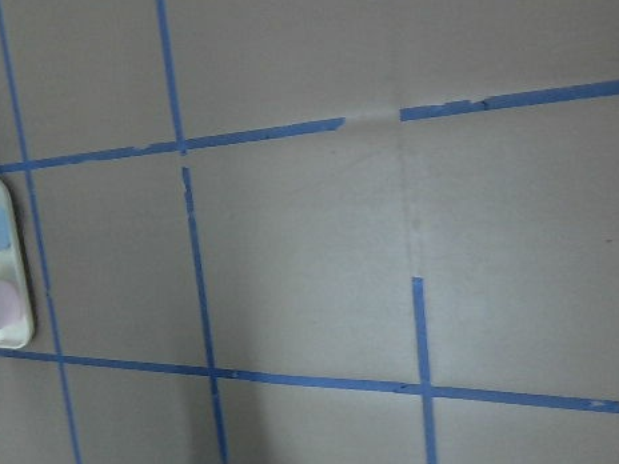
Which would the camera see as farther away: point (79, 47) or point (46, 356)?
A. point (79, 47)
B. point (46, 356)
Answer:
B. point (46, 356)
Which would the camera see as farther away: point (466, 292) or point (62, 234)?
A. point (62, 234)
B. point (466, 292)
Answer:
A. point (62, 234)
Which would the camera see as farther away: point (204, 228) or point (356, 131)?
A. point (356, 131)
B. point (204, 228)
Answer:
B. point (204, 228)
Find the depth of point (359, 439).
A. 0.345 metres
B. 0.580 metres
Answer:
B. 0.580 metres
